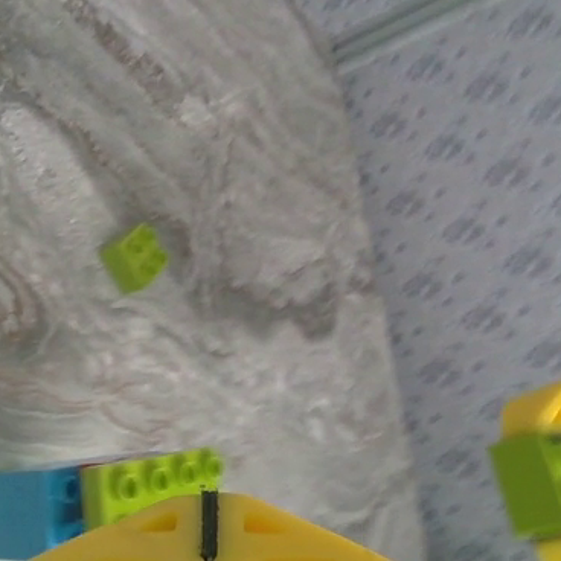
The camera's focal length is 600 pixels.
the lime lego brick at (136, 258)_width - 3.6 cm
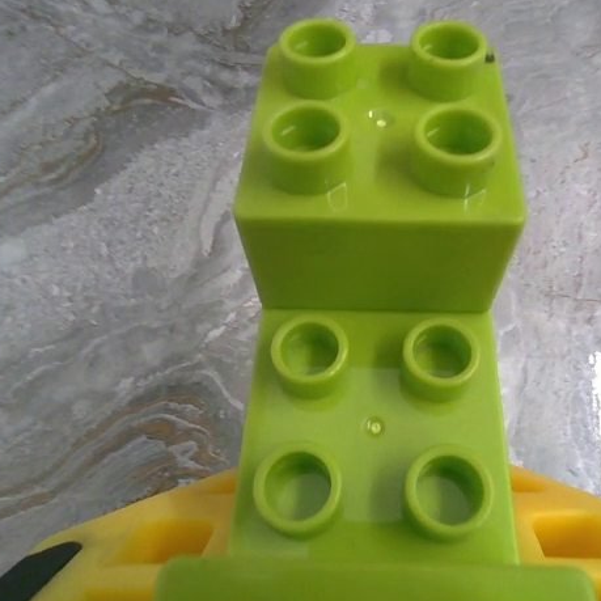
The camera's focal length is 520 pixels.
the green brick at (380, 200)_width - 3.1 cm
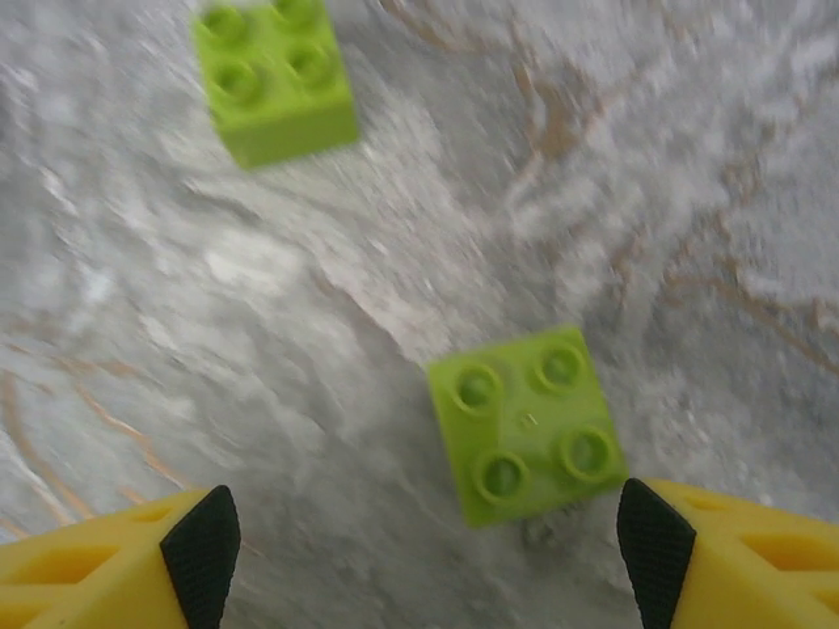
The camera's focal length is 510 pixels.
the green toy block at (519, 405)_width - 3.2 cm
